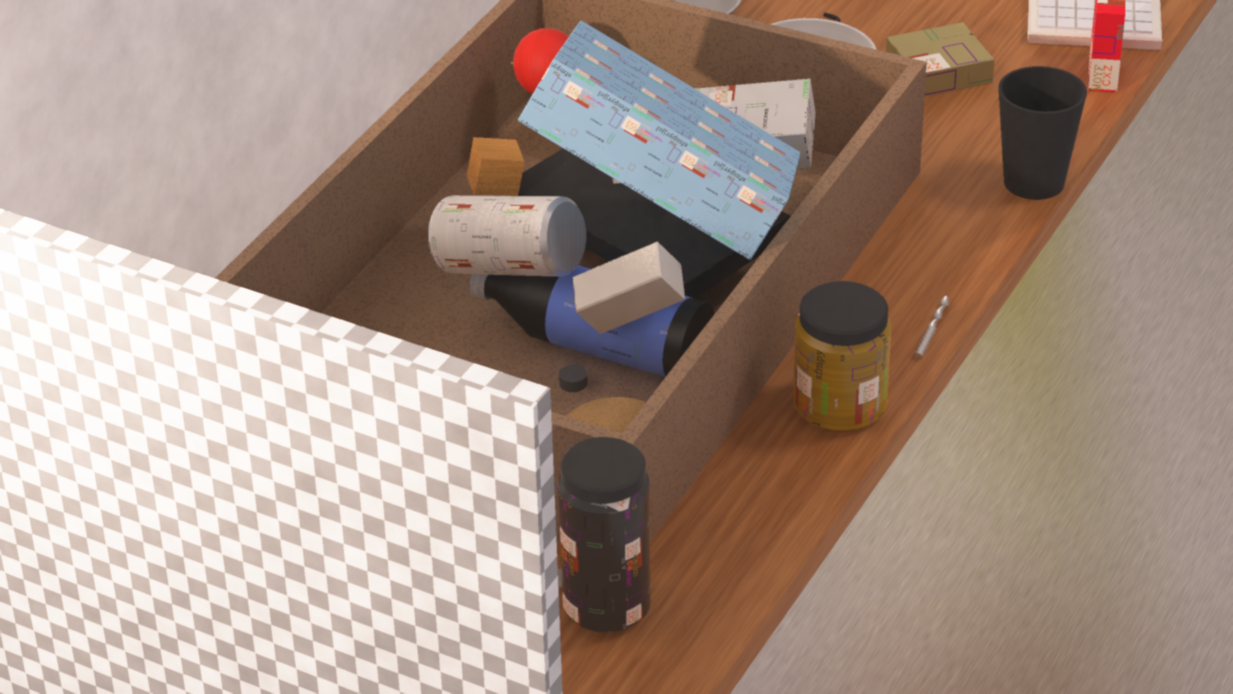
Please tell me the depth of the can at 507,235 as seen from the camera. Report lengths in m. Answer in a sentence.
The can at 507,235 sits 2.28 metres from the camera.
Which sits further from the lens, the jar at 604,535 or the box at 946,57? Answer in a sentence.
Of the box at 946,57 and the jar at 604,535, the one with the larger depth is the box.
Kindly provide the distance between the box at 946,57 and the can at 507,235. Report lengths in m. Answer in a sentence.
The distance of the box at 946,57 from the can at 507,235 is about 0.59 metres.
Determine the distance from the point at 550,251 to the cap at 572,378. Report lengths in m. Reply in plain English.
Straight-line distance, the point at 550,251 to the cap at 572,378: 0.11 metres.
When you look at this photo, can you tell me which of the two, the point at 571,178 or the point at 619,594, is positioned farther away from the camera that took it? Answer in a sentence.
Of the point at 571,178 and the point at 619,594, the camera is farther from the point at 571,178.
